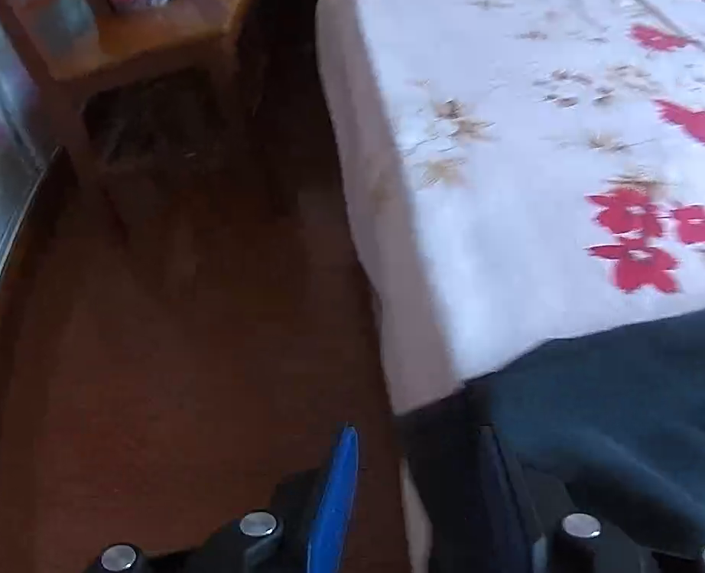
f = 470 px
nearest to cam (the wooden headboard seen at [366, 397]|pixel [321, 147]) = Not found.
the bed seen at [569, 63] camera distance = 0.403 metres.
